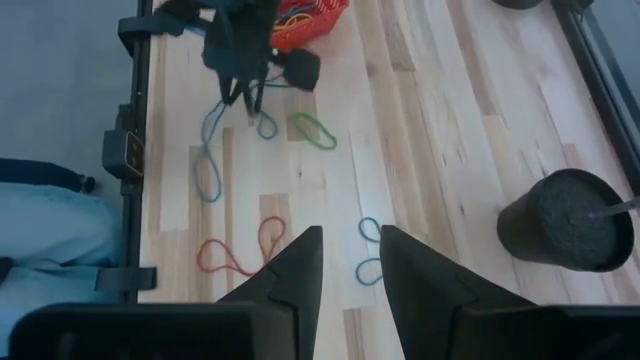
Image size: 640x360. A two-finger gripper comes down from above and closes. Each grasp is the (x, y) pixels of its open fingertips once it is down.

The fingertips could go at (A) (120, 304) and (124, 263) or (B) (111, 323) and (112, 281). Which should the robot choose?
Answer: A

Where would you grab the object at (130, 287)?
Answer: [[125, 262], [128, 304]]

